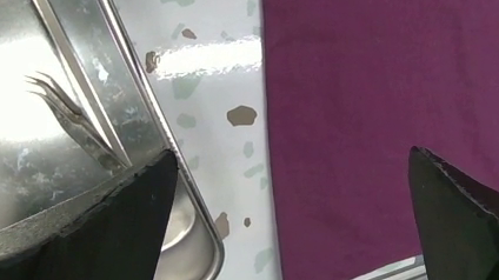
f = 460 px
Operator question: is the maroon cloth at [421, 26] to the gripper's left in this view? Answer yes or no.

no

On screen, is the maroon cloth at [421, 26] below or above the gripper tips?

above

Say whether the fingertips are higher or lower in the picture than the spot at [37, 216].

higher

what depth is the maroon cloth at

approx. 12.5 inches

